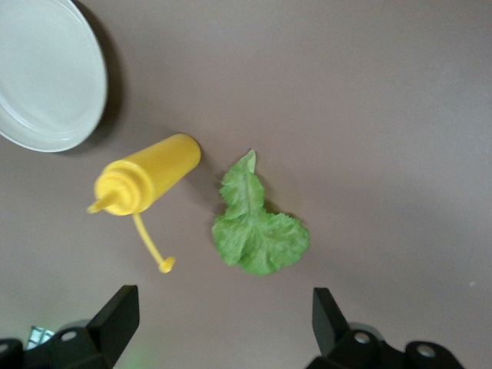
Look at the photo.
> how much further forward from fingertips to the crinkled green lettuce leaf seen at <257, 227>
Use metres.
0.211 m
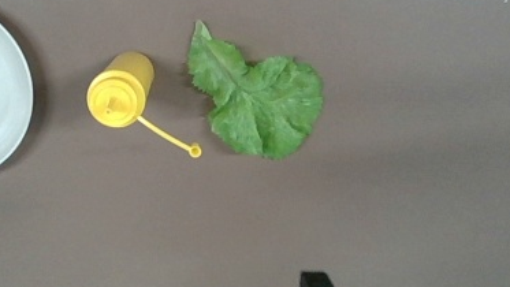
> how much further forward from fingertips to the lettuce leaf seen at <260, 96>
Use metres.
0.393 m
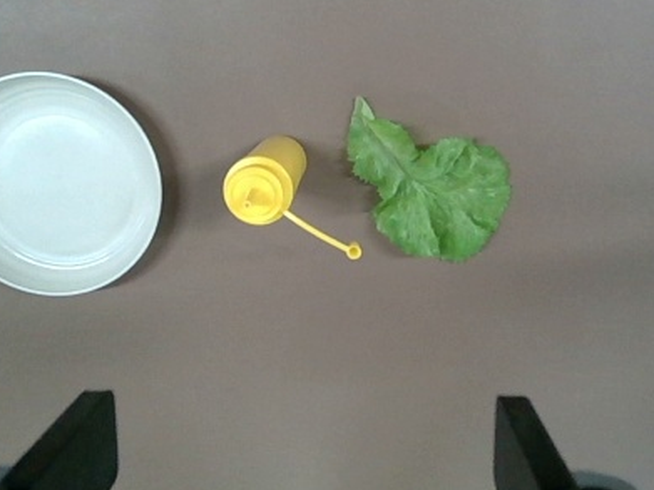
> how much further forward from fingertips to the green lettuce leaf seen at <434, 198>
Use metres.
0.402 m
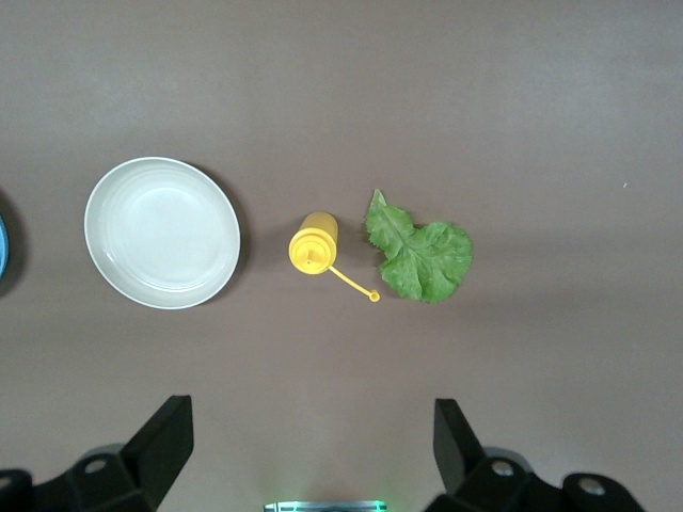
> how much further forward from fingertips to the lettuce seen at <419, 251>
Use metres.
0.377 m
